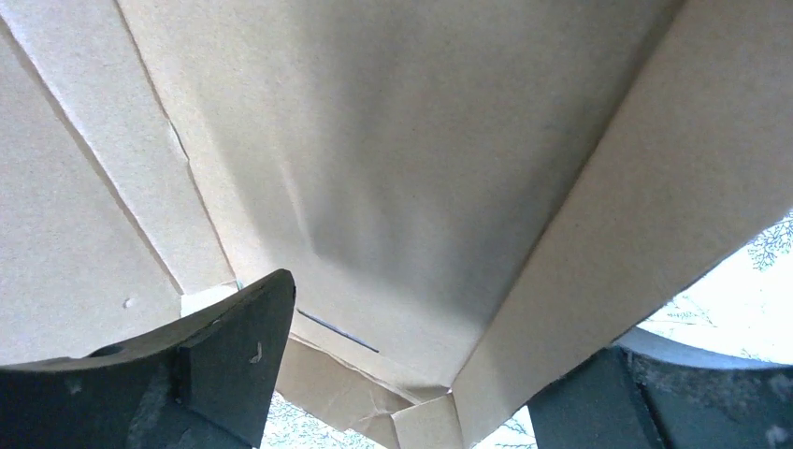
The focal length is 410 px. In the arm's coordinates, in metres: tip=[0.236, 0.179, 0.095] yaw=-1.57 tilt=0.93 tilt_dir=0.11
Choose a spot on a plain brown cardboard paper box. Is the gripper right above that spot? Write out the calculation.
Plain brown cardboard paper box: pixel (392, 125)
Where the gripper would land: (398, 278)
Offset right in the picture: about 0.006 m
Offset up in the picture: about 0.042 m
Picture right, in the arm's axes = (cos(yaw), sin(yaw)) = (cos(-1.57), sin(-1.57)) = (0.001, -1.000)
Picture up, in the arm's axes = (-sin(yaw), cos(yaw)) = (1.000, 0.001)
Move = offset right * picture right + offset up * picture up = 0.006 * (0.001, -1.000) + 0.042 * (1.000, 0.001) = (0.042, -0.006) m
New position = tip + move = (0.236, 0.179) + (0.042, -0.006) = (0.278, 0.173) m
Length of the move = sqrt(0.042^2 + (-0.006)^2) = 0.042 m
Lined up (within 0.02 m)? 0.042 >= 0.02, so no
